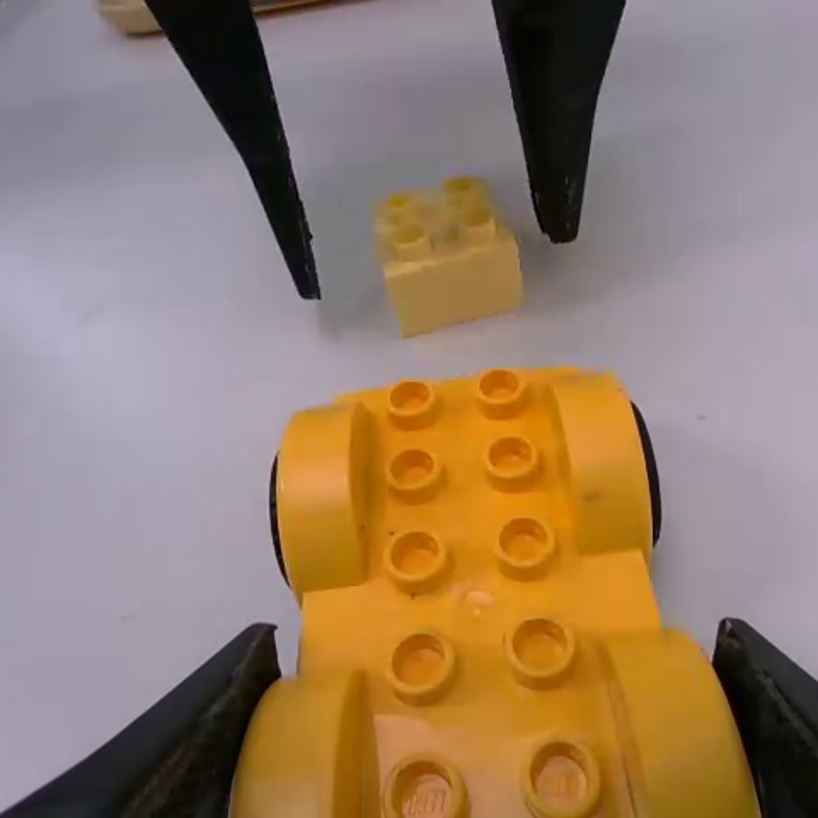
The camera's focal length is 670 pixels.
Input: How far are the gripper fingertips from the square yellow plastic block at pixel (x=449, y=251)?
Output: approx 99 mm
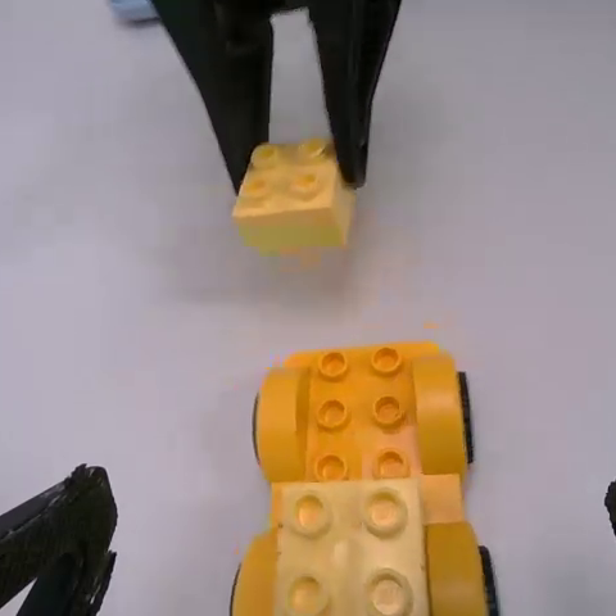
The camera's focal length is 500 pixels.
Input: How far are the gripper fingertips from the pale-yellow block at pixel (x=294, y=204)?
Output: approx 93 mm
